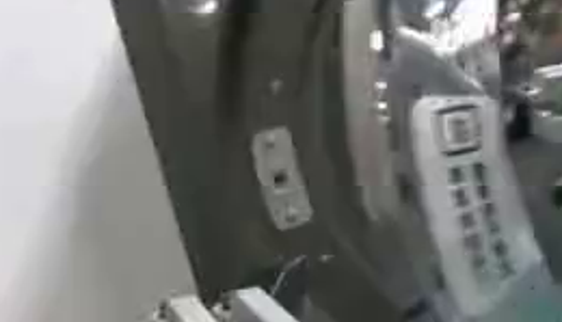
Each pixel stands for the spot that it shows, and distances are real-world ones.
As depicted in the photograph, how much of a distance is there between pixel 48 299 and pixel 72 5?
50.8cm

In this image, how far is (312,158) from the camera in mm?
613

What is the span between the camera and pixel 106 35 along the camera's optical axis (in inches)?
51.58

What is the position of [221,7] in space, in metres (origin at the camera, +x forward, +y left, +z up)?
(0.600, 0.047, 0.127)

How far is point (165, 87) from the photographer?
24.38 inches

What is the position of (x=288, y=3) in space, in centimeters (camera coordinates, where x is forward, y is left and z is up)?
(60.2, -0.8, 13.3)

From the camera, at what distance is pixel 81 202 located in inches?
52.31

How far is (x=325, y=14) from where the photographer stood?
60.3 cm

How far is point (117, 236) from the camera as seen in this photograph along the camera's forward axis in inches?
52.47

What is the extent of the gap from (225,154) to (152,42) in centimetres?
11.2

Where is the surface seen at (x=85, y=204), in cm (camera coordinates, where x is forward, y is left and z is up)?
(132.8, 32.9, -7.1)

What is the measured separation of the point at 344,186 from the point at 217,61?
14.9 cm

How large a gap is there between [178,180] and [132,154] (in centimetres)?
71.7

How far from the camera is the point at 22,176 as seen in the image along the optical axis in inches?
52.19

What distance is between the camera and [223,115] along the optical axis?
61.1 centimetres

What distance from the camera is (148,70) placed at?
0.627m
